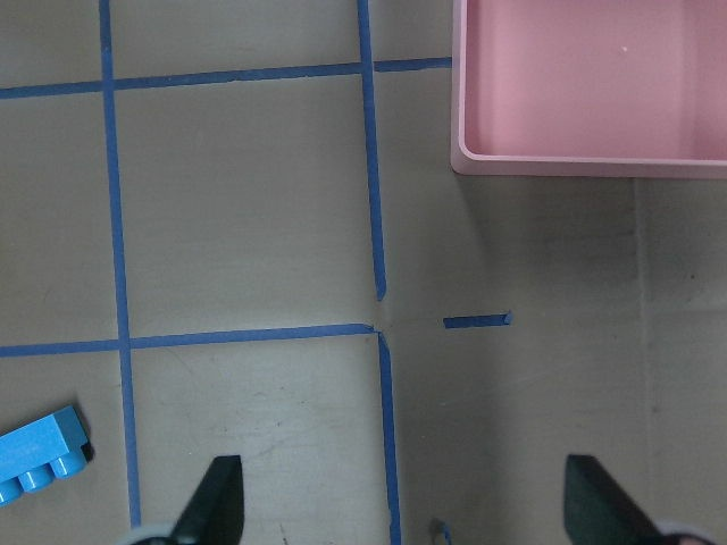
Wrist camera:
Estimate how far from the lens the surface at column 14, row 476 is. Report lengths in centimeters.
=> 46 cm
What's the depth of the surface at column 599, row 378 in this frame? Report lengths in centimeters.
=> 48 cm
Estimate how far from the lens the surface at column 64, row 466 is. Report lengths in centimeters.
=> 47 cm
